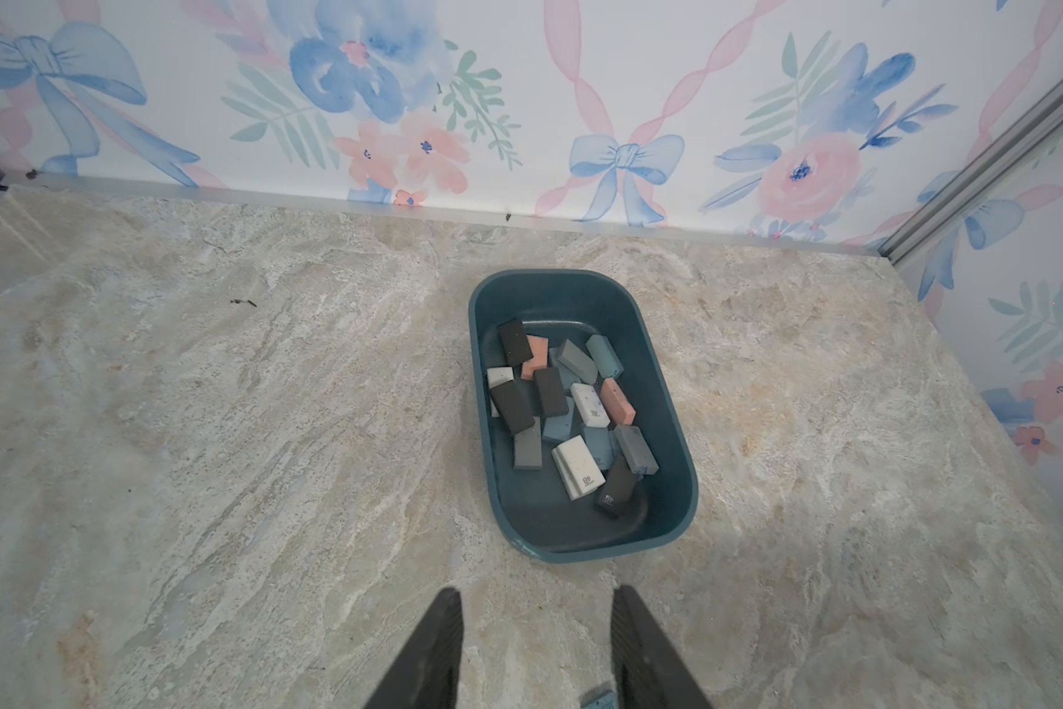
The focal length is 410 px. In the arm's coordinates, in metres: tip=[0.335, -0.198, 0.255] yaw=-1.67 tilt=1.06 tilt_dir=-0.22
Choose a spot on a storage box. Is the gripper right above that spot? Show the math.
Storage box: pixel (668, 419)
Where the gripper would land: (472, 640)
Offset right in the image ≈ 0.149 m
Offset up in the image ≈ 0.148 m
Image right, in the arm's axes = (cos(yaw), sin(yaw)) = (cos(-1.67), sin(-1.67)) = (-0.099, -0.995)
Image up, in the arm's axes = (-sin(yaw), cos(yaw)) = (0.995, -0.099)
Move = offset right * image right + offset up * image up = 0.149 * (-0.099, -0.995) + 0.148 * (0.995, -0.099) = (0.133, -0.163) m
New position = tip + move = (0.335, -0.198) + (0.133, -0.163) = (0.468, -0.361) m
Length of the move = sqrt(0.133^2 + (-0.163)^2) = 0.210 m
Lined up (within 0.02 m)? 0.210 >= 0.02, so no
